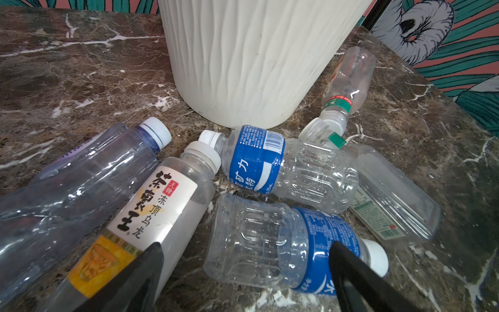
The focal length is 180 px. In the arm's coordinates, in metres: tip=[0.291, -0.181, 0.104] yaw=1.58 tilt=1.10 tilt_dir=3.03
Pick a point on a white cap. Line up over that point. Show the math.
White cap: pixel (153, 126)
Where the gripper would land: (230, 260)
Offset right in the image ~ -0.082 m
Offset up in the image ~ 0.110 m
Image right, in the arm's axes = (cos(yaw), sin(yaw)) = (cos(1.58), sin(1.58)) = (-0.009, 1.000)
Image up, in the arm's axes = (-sin(yaw), cos(yaw)) = (-1.000, -0.009)
Move = offset right * image right + offset up * image up = -0.082 * (-0.009, 1.000) + 0.110 * (-1.000, -0.009) = (-0.109, -0.083) m
Goal = tip + move = (0.291, -0.181) + (-0.109, -0.083) = (0.182, -0.264) m
Distance to move = sqrt((-0.109)**2 + (-0.083)**2) = 0.137 m
Already lined up (within 0.02 m)? 0.137 >= 0.02, so no
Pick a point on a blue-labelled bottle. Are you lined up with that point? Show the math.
Blue-labelled bottle: pixel (309, 173)
Where the gripper would land: (230, 260)
Offset right in the image ~ 0.068 m
Offset up in the image ~ 0.063 m
Image right, in the arm's axes = (cos(yaw), sin(yaw)) = (cos(1.58), sin(1.58)) = (-0.009, 1.000)
Image up, in the arm's axes = (-sin(yaw), cos(yaw)) = (-1.000, -0.009)
Move = offset right * image right + offset up * image up = 0.068 * (-0.009, 1.000) + 0.063 * (-1.000, -0.009) = (-0.064, 0.067) m
Goal = tip + move = (0.291, -0.181) + (-0.064, 0.067) = (0.227, -0.114) m
Distance to move = sqrt((-0.064)**2 + 0.067**2) = 0.093 m
Lined up (within 0.02 m)? 0.093 >= 0.02, so no
